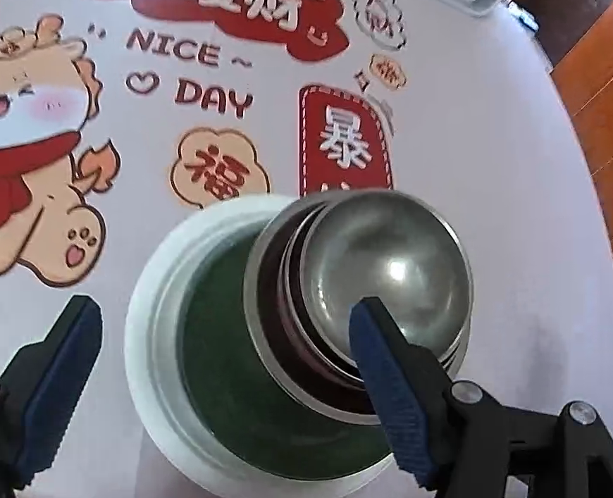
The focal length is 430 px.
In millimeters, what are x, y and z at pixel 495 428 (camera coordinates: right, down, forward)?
(38, 36, 75)

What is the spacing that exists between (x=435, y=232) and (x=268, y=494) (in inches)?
7.57

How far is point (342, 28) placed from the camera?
0.486 metres

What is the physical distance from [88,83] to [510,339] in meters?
0.466

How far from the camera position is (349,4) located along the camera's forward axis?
518mm

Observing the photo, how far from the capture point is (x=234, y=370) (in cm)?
25.0

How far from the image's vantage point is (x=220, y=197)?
33.0 centimetres

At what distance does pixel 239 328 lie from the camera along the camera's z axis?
0.263 meters

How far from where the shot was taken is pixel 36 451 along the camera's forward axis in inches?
2.52

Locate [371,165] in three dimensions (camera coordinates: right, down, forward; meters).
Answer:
(0.064, -0.078, 0.408)

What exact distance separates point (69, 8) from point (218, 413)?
403 mm

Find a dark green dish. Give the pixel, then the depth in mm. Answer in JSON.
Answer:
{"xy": [223, 350], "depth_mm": 254}

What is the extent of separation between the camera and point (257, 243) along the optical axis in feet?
0.831

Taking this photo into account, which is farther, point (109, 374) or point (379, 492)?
point (379, 492)

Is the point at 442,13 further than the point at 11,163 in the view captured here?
Yes

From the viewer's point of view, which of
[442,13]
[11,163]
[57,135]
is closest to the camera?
[11,163]

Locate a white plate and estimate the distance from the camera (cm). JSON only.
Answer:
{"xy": [152, 301], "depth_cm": 25.9}

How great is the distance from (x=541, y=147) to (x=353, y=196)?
467mm

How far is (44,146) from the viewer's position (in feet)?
0.933
